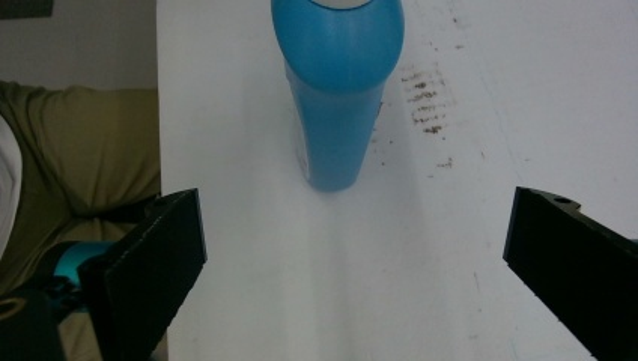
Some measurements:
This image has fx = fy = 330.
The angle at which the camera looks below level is 73 deg.
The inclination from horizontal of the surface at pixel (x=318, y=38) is 41 deg.
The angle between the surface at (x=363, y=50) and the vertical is 44 deg.
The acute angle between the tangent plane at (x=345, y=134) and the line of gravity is 1 deg.
